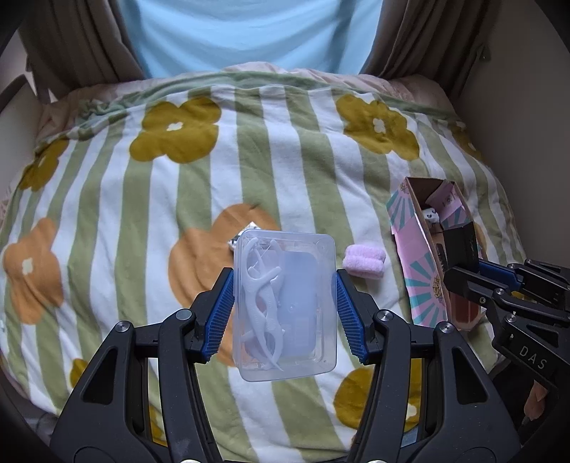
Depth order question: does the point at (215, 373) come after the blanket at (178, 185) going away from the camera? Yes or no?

No

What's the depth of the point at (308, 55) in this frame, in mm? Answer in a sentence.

Relative to the camera, the point at (308, 55) sits at a depth of 832 mm.

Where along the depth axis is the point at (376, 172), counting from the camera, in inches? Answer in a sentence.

The z-distance from the camera to the point at (376, 172) is 19.2 in.

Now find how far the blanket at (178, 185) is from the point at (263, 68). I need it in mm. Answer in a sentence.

From the point at (263, 68) to the blanket at (178, 185) it is 486 mm.

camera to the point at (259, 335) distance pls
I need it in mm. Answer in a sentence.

The z-distance from the camera to the point at (259, 335) is 97 mm.

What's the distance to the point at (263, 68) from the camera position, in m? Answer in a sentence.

The depth of the point at (263, 68) is 0.599 m.

